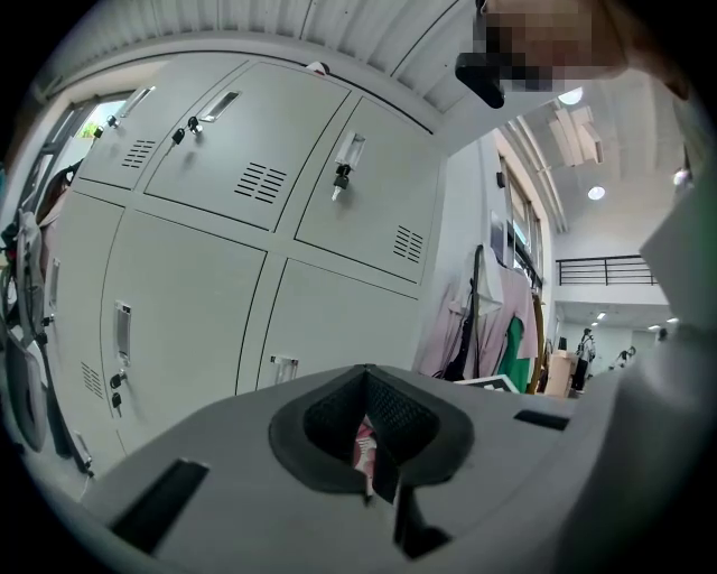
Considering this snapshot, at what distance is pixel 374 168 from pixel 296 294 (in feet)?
0.940

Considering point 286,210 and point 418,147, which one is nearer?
point 286,210

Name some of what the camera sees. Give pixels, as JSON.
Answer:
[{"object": "lockers", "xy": [203, 304]}]

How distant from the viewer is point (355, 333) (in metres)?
0.286

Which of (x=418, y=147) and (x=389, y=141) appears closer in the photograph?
(x=389, y=141)

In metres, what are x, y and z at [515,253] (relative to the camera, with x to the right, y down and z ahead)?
(2.708, -0.522, 2.328)

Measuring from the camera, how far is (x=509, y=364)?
66.0 centimetres

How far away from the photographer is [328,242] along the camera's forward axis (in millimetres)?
268

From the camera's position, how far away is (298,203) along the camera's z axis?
248mm

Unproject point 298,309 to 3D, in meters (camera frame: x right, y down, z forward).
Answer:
(-0.096, 0.040, 0.249)

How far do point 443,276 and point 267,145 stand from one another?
1.073 metres

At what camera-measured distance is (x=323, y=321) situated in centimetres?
26.4

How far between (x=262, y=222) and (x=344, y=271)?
15.1 cm

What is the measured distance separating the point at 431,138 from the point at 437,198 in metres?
0.214

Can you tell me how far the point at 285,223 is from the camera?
0.240m

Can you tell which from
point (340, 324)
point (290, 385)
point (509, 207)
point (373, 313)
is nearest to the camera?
point (290, 385)

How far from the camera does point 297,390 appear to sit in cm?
7.5

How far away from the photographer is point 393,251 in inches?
12.58
